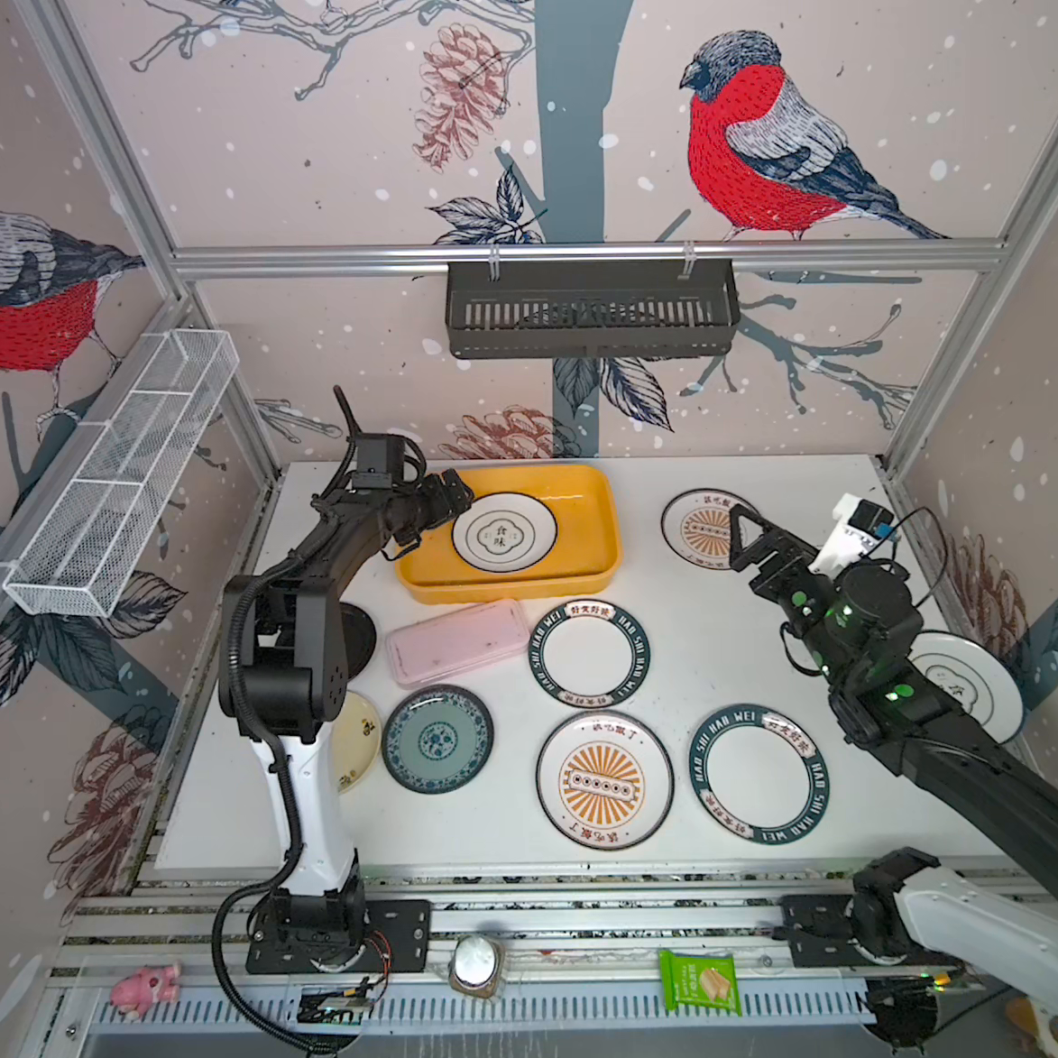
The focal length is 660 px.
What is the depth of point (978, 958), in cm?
56.0
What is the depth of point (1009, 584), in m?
0.96
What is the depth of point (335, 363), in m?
1.10
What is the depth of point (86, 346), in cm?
81.4
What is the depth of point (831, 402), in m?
1.18
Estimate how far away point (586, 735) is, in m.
0.89
